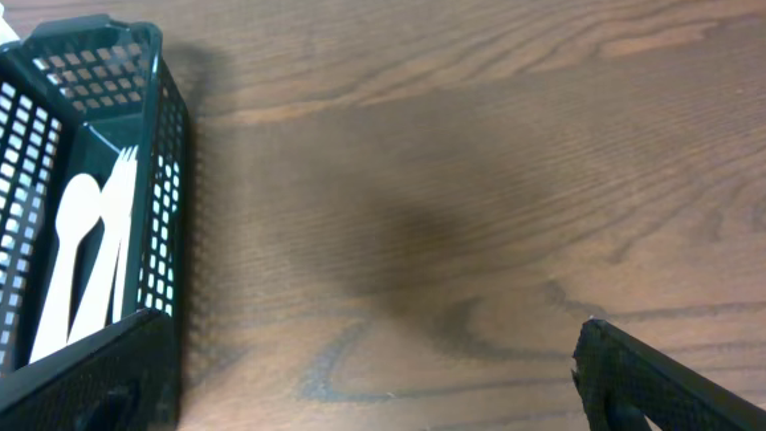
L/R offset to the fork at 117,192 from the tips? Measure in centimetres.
From here, 20.1 centimetres to the left.
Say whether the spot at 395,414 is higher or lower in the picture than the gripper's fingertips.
The spot at 395,414 is lower in the picture.
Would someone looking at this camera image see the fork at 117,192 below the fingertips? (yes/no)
No.
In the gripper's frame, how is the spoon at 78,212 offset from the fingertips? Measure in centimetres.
Shift 22.6 centimetres to the left, 8.1 centimetres down and 21.7 centimetres forward.
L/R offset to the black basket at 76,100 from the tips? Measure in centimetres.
From here, 24.7 centimetres to the left.
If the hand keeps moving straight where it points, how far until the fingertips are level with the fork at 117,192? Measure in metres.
About 0.232 metres, forward only.
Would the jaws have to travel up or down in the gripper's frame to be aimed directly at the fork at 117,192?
To aim directly at the fork at 117,192, the end effector must shift, in its own frame, down.
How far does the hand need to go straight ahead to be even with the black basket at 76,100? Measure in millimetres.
The black basket at 76,100 is 280 millimetres ahead.
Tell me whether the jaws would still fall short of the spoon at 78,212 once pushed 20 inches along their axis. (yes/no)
No
